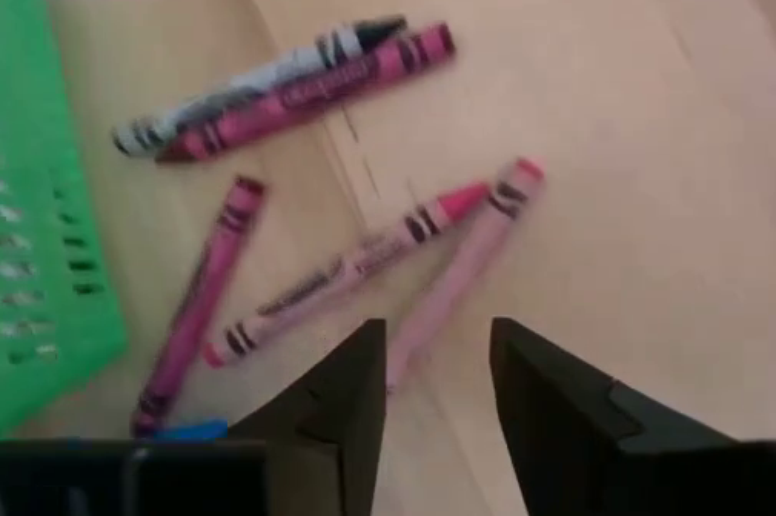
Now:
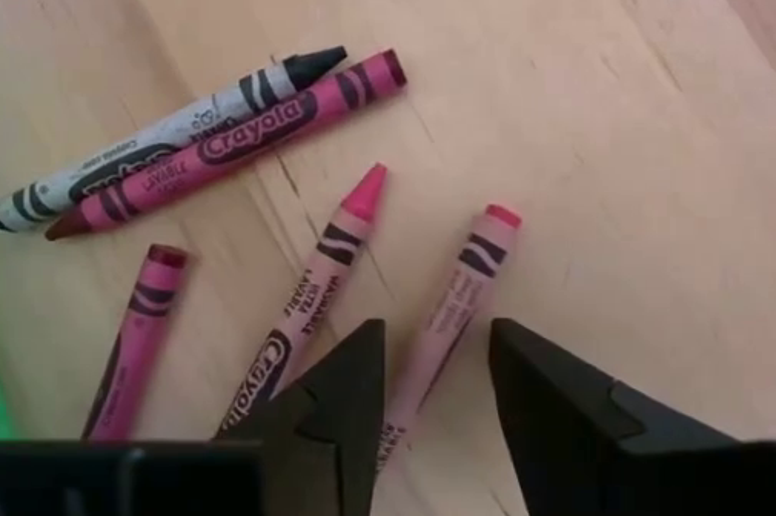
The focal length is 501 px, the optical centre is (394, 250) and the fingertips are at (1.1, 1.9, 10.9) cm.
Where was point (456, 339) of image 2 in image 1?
[478, 268]
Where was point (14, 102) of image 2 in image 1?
[140, 51]
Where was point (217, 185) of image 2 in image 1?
[292, 128]
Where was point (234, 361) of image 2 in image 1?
[293, 273]
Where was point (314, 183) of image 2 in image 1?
[371, 132]
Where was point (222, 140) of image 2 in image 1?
[299, 90]
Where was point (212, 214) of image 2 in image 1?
[287, 152]
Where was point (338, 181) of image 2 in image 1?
[391, 132]
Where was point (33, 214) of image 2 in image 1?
[145, 139]
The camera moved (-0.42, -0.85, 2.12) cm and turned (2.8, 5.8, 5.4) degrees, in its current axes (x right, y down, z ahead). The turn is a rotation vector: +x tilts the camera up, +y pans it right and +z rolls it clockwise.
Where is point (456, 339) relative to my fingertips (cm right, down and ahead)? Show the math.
Match in image 1: (478, 268)
Lens distortion: small
With the camera's turn undone = (478, 268) rotated by (-2.8, -5.8, -5.4) degrees = (429, 287)
Parallax in y = 287 − 339 = -52 px
Pixels from centre = 287 − 250 = 37 px
Depth = (focal length × move down − pixels from centre × move ahead) ÷ parallax = (501 × (-0.85) − 37 × 2.12) ÷ (-52) = (-425.85 − 78.44) ÷ (-52) = -504.29 ÷ (-52) = 9.7 cm
Right of the camera = (x − centre x) × depth ÷ focal length = (456 − 394) × 9.7 ÷ 501 = 1.2 cm
Down from the camera = (y − centre y) × depth ÷ focal length = (339 − 250) × 9.7 ÷ 501 = 1.7 cm
Offset = (right, down, depth) − fingertips = (1.2, 1.7, 9.7) − (1.1, 1.9, 10.9) = (0.1, -0.2, -1.2) cm
Would closing now pinch that exact spot? yes
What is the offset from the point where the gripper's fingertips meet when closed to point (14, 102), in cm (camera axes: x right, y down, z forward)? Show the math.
Match in image 1: (140, 51)
Lens distortion: small
With the camera's turn undone = (140, 51) rotated by (-2.8, -5.8, -5.4) degrees = (60, 96)
Parallax in x = 60 − 14 = 46 px
Pixels from centre = 60 − 394 = -334 px
Depth = (focal length × move right − pixels from centre × move ahead) ÷ parallax = (501 × (-0.42) − (-334) × 2.12) ÷ 46 = (-210.42 − (-708.08)) ÷ 46 = 497.66 ÷ 46 = 10.8 cm
Right of the camera = (x − centre x) × depth ÷ focal length = (14 − 394) × 10.8 ÷ 501 = -8.2 cm
Down from the camera = (y − centre y) × depth ÷ focal length = (102 − 250) × 10.8 ÷ 501 = -3.2 cm
Offset = (right, down, depth) − fingertips = (-8.2, -3.2, 10.8) − (1.1, 1.9, 10.9) = (-9.3, -5.1, -0.1) cm
Would closing now pinch that exact spot? no
